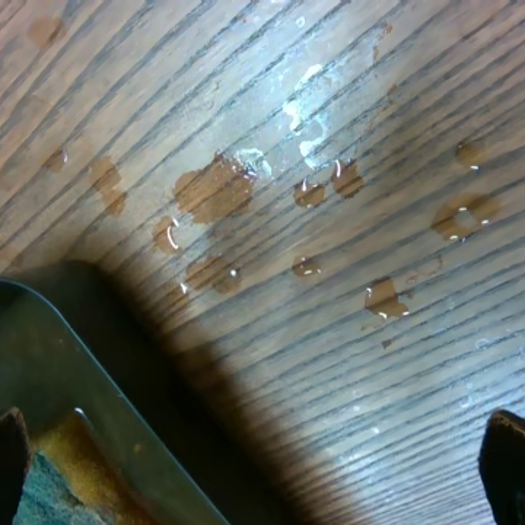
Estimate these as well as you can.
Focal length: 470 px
Question: Would you say the end effector should go up or down, in its camera view, to point directly at the sponge near (75, 474)?
Answer: Down

Question: How far must I translate sideways so my jaws align with the black tray near (9, 381)? Give it in mm.
Answer: Left: 108mm

Question: How far must the jaws travel forward to reach the level of the sponge near (75, 474)? Give it in mm.
Answer: 67mm

Question: The sponge near (75, 474), left of the hand or right of it?
Answer: Left

Question: Estimate depth: the black tray near (9, 381). Give it in mm.
Answer: 209mm

